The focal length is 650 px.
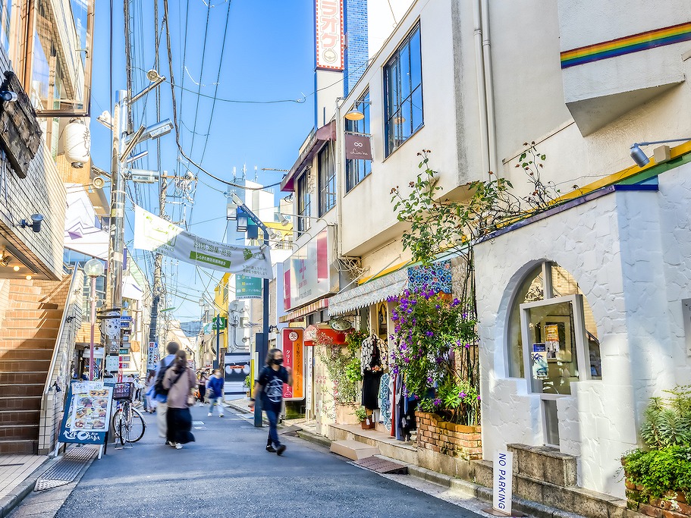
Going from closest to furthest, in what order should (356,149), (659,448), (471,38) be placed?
(659,448) → (471,38) → (356,149)

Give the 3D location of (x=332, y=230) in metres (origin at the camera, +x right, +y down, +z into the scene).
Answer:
(-0.34, -0.75, 17.52)

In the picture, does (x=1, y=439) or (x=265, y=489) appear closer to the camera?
(x=265, y=489)

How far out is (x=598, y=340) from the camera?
7304 millimetres

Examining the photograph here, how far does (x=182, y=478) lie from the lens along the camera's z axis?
9.43 meters

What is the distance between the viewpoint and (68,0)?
15.4m

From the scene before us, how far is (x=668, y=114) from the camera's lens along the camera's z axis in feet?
25.2

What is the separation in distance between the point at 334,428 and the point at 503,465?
28.1 feet

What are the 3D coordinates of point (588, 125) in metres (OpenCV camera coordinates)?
(3.21, -1.77, 8.62)

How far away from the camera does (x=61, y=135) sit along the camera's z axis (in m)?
17.6

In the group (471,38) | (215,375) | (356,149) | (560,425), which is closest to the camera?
(560,425)

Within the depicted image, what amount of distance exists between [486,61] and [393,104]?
3384 millimetres

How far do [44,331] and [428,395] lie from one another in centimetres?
1007

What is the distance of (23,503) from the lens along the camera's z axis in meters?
8.25

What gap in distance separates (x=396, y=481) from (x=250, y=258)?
8.15 meters

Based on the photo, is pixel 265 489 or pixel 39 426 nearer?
pixel 265 489

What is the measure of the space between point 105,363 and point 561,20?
14629 mm

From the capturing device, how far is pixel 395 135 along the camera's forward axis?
13882mm

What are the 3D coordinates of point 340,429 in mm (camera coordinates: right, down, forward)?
(-103, 3884, 14869)

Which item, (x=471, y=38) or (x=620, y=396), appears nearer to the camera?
(x=620, y=396)

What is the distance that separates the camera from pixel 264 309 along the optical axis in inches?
831

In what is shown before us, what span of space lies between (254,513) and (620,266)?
15.6 ft

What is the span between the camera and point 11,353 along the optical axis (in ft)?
48.1
